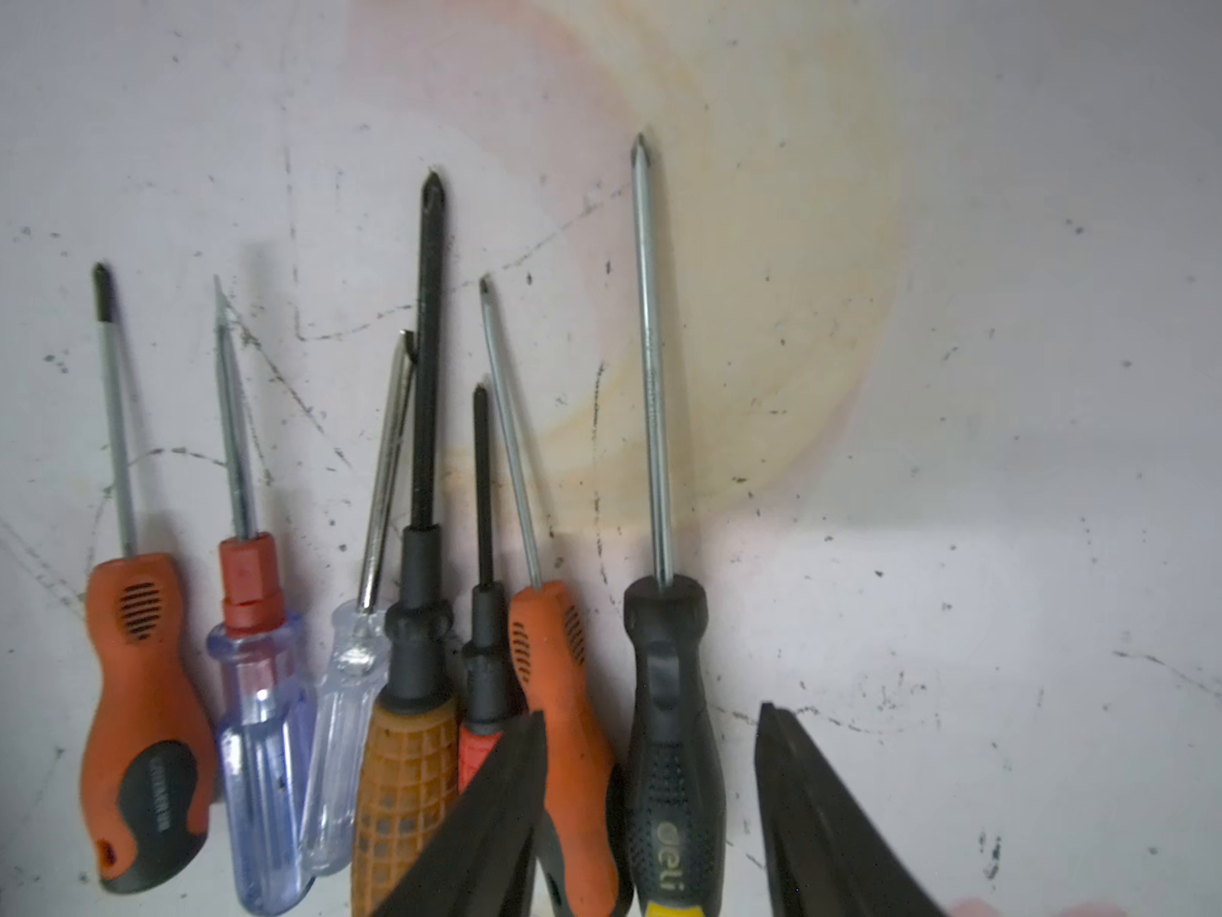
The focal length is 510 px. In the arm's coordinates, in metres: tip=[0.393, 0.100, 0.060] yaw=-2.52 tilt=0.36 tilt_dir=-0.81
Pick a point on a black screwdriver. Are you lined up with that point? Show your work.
Black screwdriver: at (670, 713)
Going straight down, the gripper lands at: (654, 666)
Gap right in the picture ≈ 0.004 m
Gap up in the picture ≈ -0.012 m
Picture right, in the arm's axes = (cos(yaw), sin(yaw)) = (cos(-2.52), sin(-2.52)) = (-0.813, -0.582)
Picture up, in the arm's axes = (-sin(yaw), cos(yaw)) = (0.582, -0.813)
Move = gap right × picture right + gap up × picture up = 0.004 × (-0.813, -0.582) + (-0.012) × (0.582, -0.813) = (-0.010, 0.007) m
Goal = tip + move = (0.393, 0.100) + (-0.010, 0.007) = (0.383, 0.107) m
Length of the move = √((-0.010)² + 0.007²) = 0.012 m
Lined up (within 0.02 m)? 0.012 < 0.02, so yes
